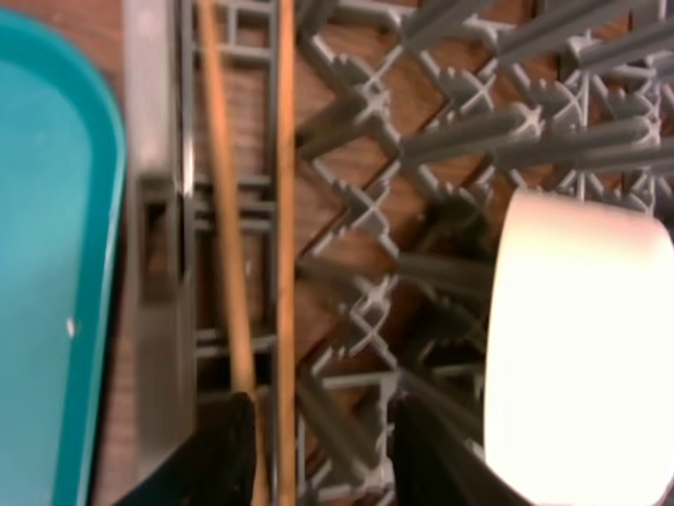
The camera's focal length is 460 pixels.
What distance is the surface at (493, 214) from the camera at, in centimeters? Roughly 21.2 cm.
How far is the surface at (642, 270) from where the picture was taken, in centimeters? 12.9 cm from the camera.
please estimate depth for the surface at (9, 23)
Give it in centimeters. I'd say 15.6 cm.
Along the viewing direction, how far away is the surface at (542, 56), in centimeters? About 24.0 cm.
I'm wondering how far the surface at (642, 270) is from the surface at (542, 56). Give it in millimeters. Just about 157 mm.
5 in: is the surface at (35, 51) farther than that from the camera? yes
